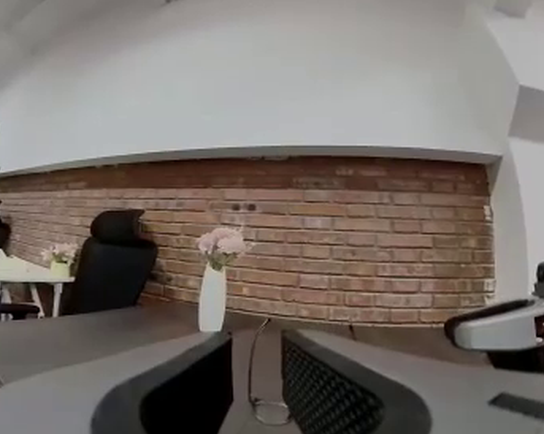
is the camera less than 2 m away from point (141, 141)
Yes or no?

yes

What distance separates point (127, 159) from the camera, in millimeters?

Maybe 1150 mm.

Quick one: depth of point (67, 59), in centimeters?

That's 149.6 cm.

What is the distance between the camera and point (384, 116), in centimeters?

90.5 cm or so.

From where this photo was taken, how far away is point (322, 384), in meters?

It's about 0.074 m away.

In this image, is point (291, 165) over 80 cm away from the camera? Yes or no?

yes

